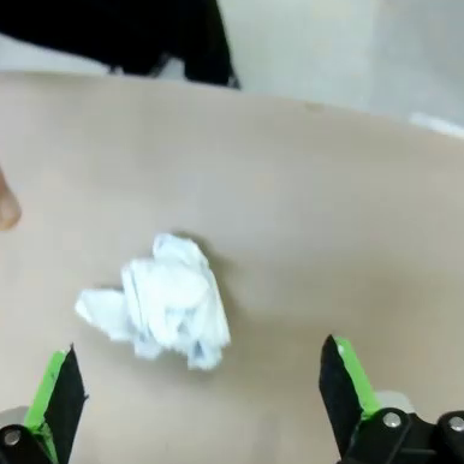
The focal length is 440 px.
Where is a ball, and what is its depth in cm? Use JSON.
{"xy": [160, 299], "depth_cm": 17.3}
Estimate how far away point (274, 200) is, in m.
0.194
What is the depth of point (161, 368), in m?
0.213
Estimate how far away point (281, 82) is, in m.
1.033
